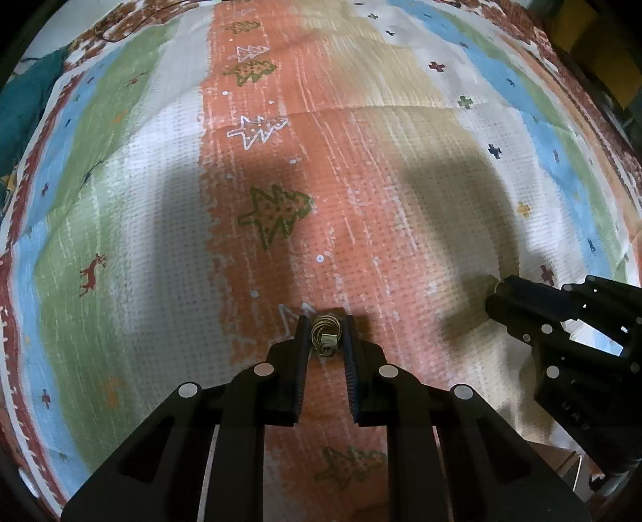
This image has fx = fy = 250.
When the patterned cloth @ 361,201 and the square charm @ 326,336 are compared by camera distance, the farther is the patterned cloth.
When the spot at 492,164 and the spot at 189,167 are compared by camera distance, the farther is the spot at 492,164.
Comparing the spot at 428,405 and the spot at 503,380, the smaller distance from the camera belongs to the spot at 428,405.
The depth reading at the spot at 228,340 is 4.6 inches.
